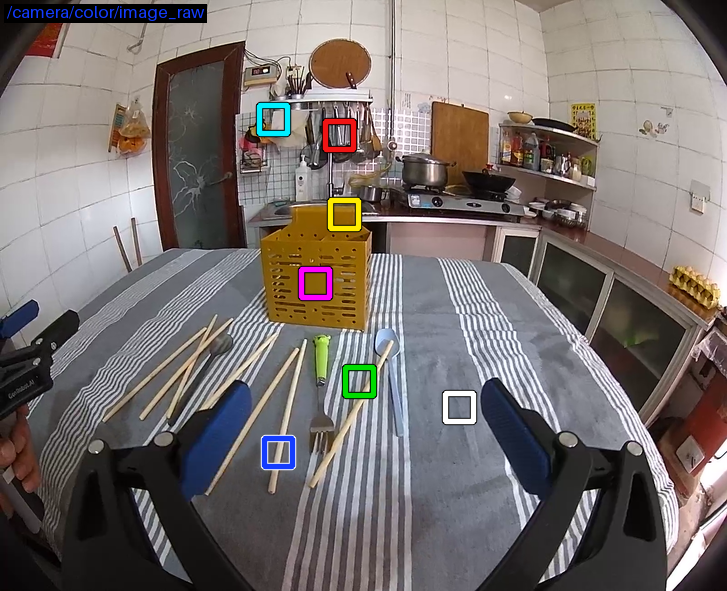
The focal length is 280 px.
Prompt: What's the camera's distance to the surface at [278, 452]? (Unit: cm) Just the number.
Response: 21.4

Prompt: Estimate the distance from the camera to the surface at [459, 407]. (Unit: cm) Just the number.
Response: 26.8

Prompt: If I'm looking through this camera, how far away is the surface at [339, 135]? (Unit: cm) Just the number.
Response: 138.5

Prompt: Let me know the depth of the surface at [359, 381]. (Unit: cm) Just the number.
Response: 30.7

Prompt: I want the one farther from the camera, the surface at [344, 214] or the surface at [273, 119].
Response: surface at [273, 119]

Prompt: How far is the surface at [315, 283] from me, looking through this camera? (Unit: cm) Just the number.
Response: 37.8

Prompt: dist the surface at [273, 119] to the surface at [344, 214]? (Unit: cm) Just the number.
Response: 123.8

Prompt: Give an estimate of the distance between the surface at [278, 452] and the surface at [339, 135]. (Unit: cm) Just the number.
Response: 158.4

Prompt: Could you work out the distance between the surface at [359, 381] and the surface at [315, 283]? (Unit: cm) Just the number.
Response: 14.7

